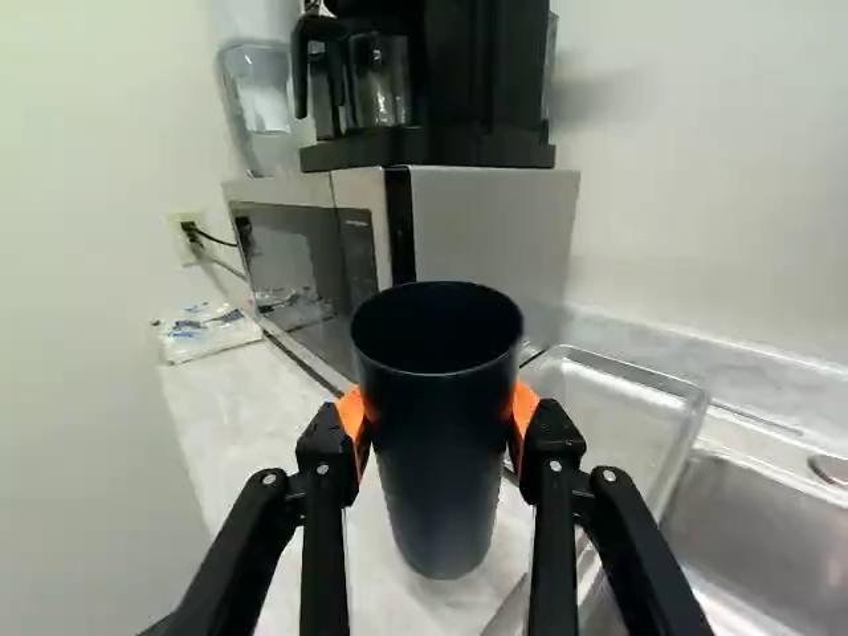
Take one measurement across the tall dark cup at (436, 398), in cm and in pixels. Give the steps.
Physical size ≈ 16.8 cm
Opposite edges: (436, 282), (436, 578)
Size in the image = 578 - 282 = 296 px
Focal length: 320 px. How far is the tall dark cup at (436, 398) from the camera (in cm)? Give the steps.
Distance from the camera = focal length * physical size / size in the image = 320 * 16.8 / 296 = 18.2 cm
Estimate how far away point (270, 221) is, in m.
0.454
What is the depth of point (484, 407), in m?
0.114
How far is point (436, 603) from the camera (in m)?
0.251
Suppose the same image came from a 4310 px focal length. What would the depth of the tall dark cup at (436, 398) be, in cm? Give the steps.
Distance from the camera = focal length * physical size / size in the image = 4310 * 16.8 / 296 = 244.6 cm
